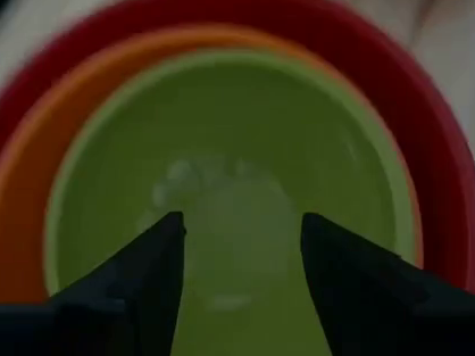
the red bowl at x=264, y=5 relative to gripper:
right 1.6 cm / up 7.1 cm / forward 13.1 cm
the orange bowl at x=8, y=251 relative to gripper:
left 12.3 cm / down 5.4 cm / forward 7.3 cm
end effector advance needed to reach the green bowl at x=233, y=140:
13.8 cm
